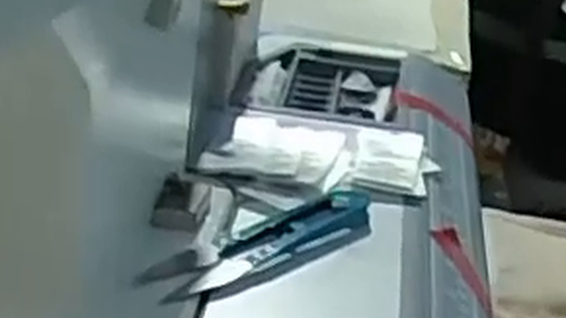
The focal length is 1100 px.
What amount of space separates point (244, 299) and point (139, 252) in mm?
47

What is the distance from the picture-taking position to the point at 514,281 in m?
0.982

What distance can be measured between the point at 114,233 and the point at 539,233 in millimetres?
732

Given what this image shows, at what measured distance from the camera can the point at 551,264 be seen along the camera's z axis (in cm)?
103.4

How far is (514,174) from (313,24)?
67.2cm

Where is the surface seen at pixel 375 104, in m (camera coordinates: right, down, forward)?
(0.053, -0.031, 0.633)

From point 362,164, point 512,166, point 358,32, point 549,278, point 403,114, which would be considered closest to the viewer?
point 362,164

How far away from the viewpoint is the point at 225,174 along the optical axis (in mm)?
515

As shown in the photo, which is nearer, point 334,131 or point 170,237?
point 170,237

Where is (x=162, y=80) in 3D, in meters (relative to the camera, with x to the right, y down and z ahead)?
(-0.057, -0.037, 0.531)

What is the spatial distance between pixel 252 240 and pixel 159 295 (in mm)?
59

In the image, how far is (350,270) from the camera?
0.462m

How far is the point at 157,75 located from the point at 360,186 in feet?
0.363

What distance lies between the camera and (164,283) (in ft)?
1.393

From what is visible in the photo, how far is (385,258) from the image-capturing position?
0.474m

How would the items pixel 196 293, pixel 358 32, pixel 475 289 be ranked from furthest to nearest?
pixel 358 32
pixel 475 289
pixel 196 293

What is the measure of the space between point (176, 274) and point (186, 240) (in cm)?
2.7

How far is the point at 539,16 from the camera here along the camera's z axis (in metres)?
1.347

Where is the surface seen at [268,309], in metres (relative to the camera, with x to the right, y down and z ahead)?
(-0.006, 0.059, 0.434)

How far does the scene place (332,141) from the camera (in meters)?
0.551

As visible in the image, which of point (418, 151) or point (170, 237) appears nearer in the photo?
point (170, 237)

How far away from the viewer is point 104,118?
0.500m

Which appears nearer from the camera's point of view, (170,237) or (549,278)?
(170,237)
